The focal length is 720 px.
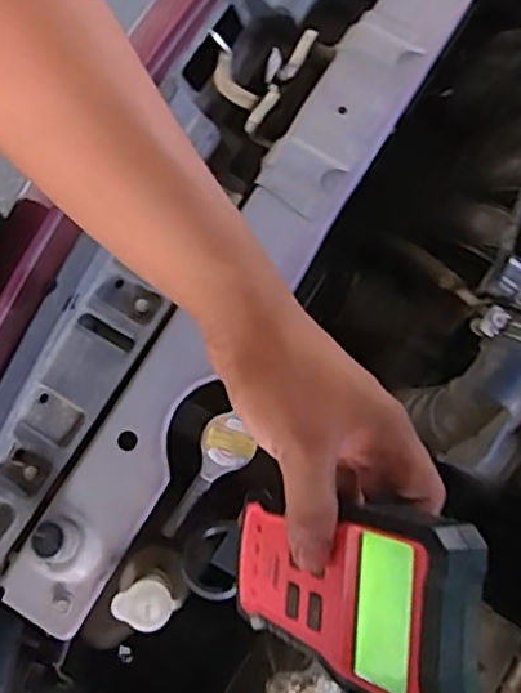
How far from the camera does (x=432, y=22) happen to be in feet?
2.027

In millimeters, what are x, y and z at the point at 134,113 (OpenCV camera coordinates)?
(-54, -100, 303)

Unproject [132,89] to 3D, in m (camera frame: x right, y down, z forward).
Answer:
(-0.055, -0.111, 0.304)

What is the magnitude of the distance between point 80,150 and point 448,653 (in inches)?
10.13

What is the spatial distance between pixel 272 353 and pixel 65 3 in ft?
0.564

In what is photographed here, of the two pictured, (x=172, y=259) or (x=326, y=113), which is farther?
(x=326, y=113)

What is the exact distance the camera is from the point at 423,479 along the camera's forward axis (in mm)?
349

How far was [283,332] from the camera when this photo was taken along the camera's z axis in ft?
1.073

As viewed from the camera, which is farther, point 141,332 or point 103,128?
point 141,332

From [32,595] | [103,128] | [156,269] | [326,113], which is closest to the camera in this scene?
[103,128]

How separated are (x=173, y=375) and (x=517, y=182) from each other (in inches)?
14.40

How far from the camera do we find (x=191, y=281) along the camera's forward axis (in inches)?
12.78

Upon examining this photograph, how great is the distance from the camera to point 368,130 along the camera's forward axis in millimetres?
604

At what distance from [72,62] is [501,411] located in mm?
369

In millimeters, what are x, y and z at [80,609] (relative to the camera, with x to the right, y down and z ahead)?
(-136, 199, 544)

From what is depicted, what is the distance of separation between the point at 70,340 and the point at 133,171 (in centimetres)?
30.0

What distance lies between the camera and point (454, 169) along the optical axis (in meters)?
0.742

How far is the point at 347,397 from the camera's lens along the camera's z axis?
33.0cm

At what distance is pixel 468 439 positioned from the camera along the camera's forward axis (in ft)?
1.722

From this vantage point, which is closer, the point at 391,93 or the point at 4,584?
the point at 4,584

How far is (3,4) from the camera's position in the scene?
0.922ft

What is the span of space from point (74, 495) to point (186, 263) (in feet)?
0.995

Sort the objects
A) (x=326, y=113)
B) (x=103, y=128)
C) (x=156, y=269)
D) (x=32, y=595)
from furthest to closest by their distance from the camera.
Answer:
(x=326, y=113)
(x=32, y=595)
(x=156, y=269)
(x=103, y=128)
